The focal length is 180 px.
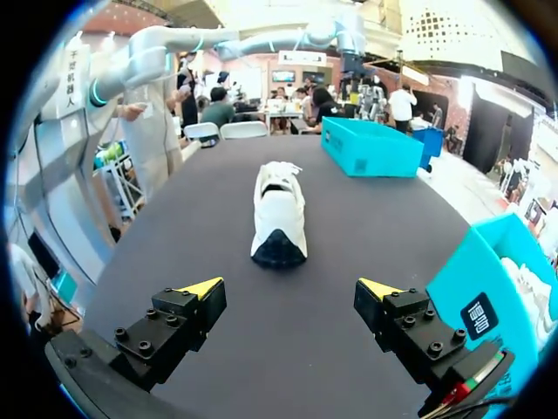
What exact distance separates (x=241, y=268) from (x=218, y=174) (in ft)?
1.327

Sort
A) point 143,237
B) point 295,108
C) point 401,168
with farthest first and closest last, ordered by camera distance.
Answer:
1. point 295,108
2. point 401,168
3. point 143,237

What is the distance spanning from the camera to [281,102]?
2.573 m

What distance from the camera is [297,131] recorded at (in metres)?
2.262

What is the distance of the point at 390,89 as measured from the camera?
4641 millimetres

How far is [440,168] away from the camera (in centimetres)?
293.4

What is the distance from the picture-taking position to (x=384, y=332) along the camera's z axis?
0.062 meters

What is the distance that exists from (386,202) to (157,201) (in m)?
0.657

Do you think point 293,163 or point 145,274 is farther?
point 293,163

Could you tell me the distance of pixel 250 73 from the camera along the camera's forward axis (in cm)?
488.4

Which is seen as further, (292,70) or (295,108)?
(292,70)

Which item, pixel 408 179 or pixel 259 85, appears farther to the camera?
pixel 259 85

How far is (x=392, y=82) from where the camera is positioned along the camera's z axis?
443.9 centimetres

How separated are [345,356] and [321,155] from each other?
68.4 cm

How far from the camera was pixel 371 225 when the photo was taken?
368 millimetres

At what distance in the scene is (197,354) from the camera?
160 millimetres

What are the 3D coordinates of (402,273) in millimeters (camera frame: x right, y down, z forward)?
(192, 102, 264)

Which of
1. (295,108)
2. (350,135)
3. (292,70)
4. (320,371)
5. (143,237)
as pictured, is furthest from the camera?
(292,70)

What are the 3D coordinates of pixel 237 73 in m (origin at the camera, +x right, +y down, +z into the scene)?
(-1.851, -4.878, 4.783)

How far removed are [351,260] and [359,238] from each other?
6.0 centimetres

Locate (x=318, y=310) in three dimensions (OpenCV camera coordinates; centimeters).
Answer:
(3.8, 13.0, 22.5)

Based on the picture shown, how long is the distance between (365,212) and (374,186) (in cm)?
15.3

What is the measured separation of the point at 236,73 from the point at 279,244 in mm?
6940
